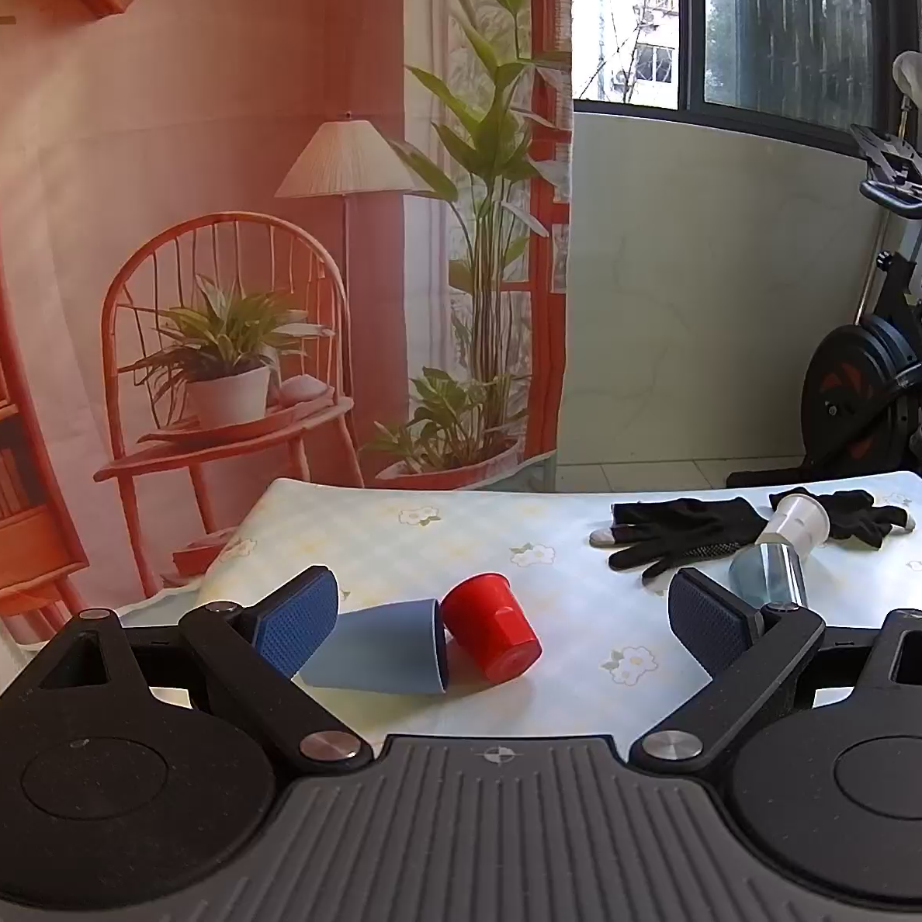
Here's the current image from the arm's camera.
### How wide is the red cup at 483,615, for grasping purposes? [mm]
The red cup at 483,615: about 54 millimeters.

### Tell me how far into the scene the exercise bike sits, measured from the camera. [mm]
The exercise bike sits about 1198 millimeters away.

